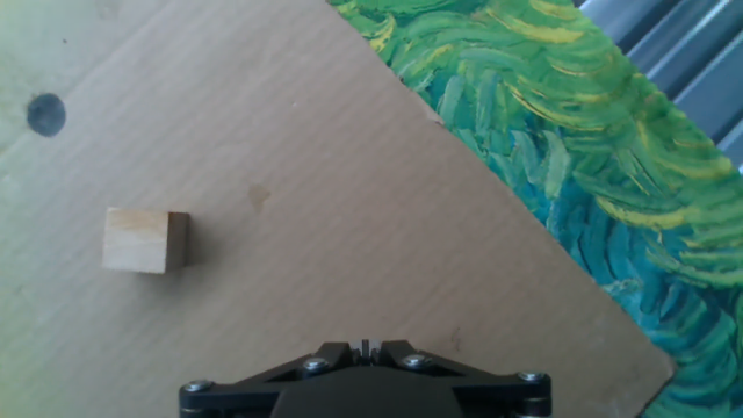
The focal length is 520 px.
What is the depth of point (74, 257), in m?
0.29
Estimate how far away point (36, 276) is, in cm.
28.5
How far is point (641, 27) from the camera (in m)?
0.31
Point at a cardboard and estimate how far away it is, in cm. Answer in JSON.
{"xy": [246, 122], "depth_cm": 29.2}
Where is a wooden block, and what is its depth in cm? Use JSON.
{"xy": [145, 232], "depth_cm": 25.8}
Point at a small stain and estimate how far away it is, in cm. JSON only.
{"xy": [48, 115], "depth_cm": 28.7}
